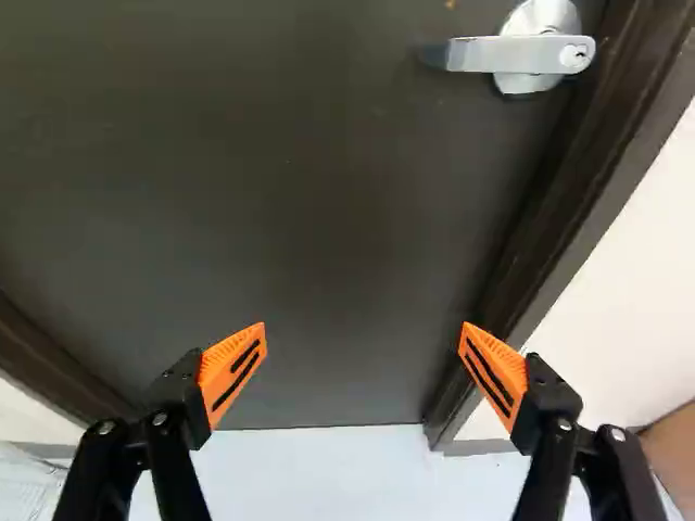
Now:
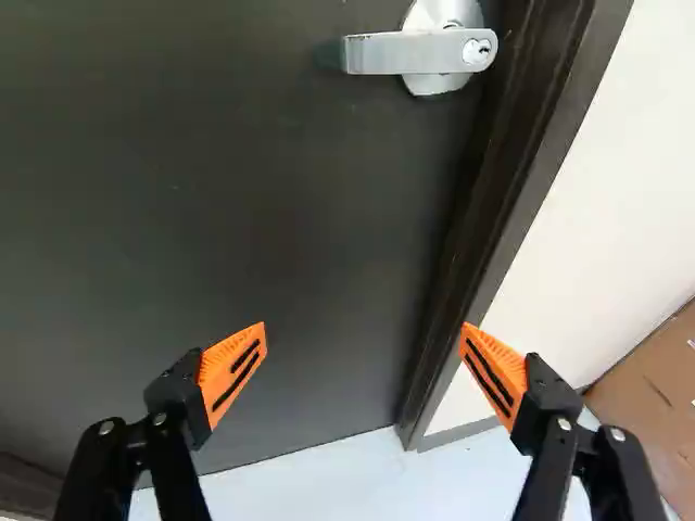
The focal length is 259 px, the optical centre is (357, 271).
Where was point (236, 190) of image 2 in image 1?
[324, 170]
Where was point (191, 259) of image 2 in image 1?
[276, 228]
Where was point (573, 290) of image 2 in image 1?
[644, 311]
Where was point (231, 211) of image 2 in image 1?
[317, 188]
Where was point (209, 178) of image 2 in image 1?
[305, 158]
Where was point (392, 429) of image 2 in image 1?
[420, 426]
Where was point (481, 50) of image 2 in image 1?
[578, 54]
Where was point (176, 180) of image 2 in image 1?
[279, 157]
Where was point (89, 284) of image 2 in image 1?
[195, 238]
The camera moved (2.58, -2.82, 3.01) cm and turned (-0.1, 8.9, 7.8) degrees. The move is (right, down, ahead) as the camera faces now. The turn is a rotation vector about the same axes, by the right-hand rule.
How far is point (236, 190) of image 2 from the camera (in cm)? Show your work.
In image 1: (324, 170)
Lens distortion: small
Without the rotation = (324, 170) rotated by (0.1, -8.9, -7.8) degrees = (268, 174)
Parallax in x = 268 - 236 = 32 px
Pixels from centre = 268 - 357 = -89 px
Depth = (focal length * move right - pixels from centre * move ahead) / parallax = (259 * 2.58 - (-89) * 3.01) / 32 = (668.22 - (-267.89)) / 32 = 936.11 / 32 = 29.3 cm
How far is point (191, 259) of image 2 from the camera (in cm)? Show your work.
In image 1: (276, 228)
Lens distortion: small
Without the rotation = (276, 228) rotated by (0.1, -8.9, -7.8) degrees = (224, 240)
Parallax in x = 224 - 191 = 33 px
Pixels from centre = 224 - 357 = -133 px
Depth = (focal length * move right - pixels from centre * move ahead) / parallax = (259 * 2.58 - (-133) * 3.01) / 33 = (668.22 - (-400.33)) / 33 = 1068.55 / 33 = 32.4 cm
